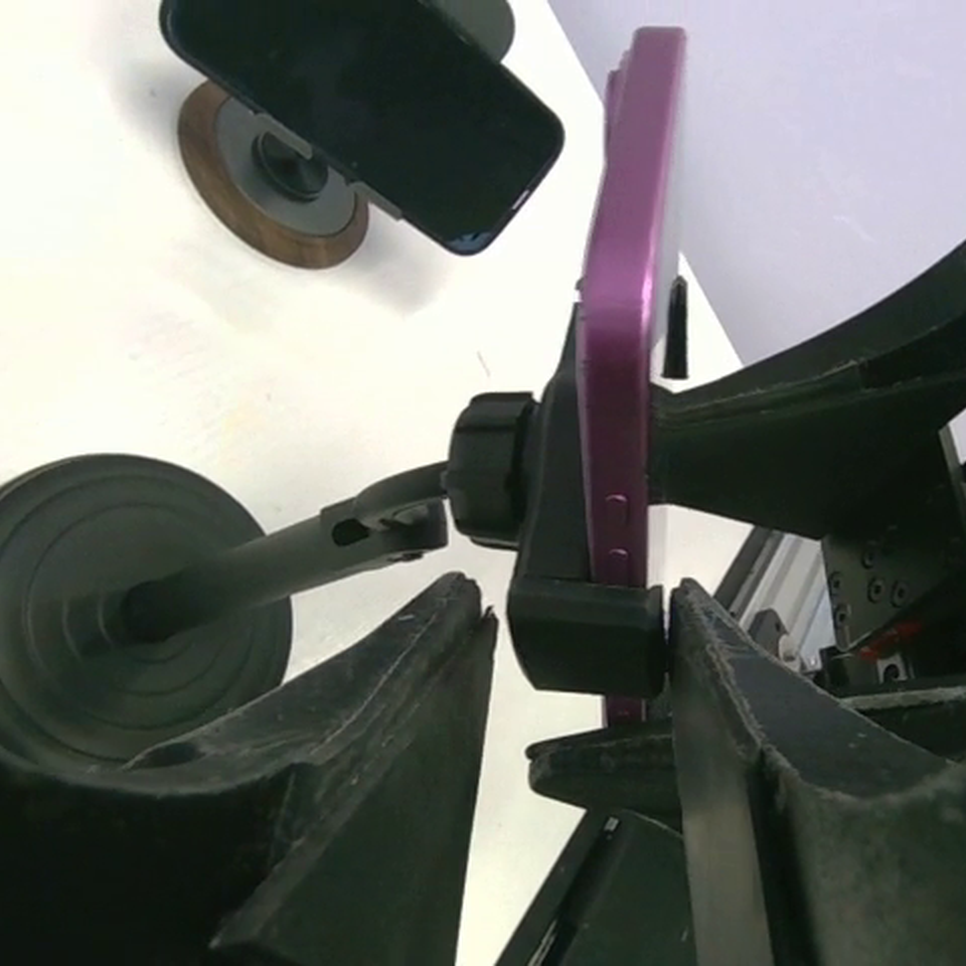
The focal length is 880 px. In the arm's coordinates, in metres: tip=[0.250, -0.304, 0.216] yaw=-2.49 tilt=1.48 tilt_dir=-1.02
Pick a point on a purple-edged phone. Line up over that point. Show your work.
Purple-edged phone: pixel (624, 280)
Where the gripper would land: (80, 771)
Error right in the picture ≈ -0.045 m, ignoring height (the point only appears right of the landing spot because of the viewpoint)
Error up in the picture ≈ 0.007 m
Picture right, in the arm's axes = (cos(yaw), sin(yaw)) = (cos(-2.49), sin(-2.49)) = (-0.795, -0.606)
Picture up, in the arm's axes = (-sin(yaw), cos(yaw)) = (0.606, -0.795)
Move = error right × picture right + error up × picture up = -0.045 × (-0.795, -0.606) + 0.007 × (0.606, -0.795) = (0.040, 0.022) m
Goal = tip + move = (0.250, -0.304) + (0.040, 0.022) = (0.290, -0.282) m
Length of the move = √(0.040² + 0.022²) = 0.046 m
Lined up to begin with (within 0.02 m)? 0.046 ≥ 0.02, so no
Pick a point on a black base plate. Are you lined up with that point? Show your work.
Black base plate: pixel (97, 522)
Where the gripper would land: (80, 771)
Error right in the picture ≈ -0.022 m
Error up in the picture ≈ 0.076 m
Picture right, in the arm's axes = (cos(yaw), sin(yaw)) = (cos(-2.49), sin(-2.49)) = (-0.795, -0.606)
Picture up, in the arm's axes = (-sin(yaw), cos(yaw)) = (0.606, -0.795)
Move = error right × picture right + error up × picture up = -0.022 × (-0.795, -0.606) + 0.076 × (0.606, -0.795) = (0.064, -0.047) m
Goal = tip + move = (0.250, -0.304) + (0.064, -0.047) = (0.314, -0.351) m
Length of the move = √(0.064² + (-0.047)²) = 0.079 m
Lined up (within 0.02 m)? 0.079 ≥ 0.02, so no
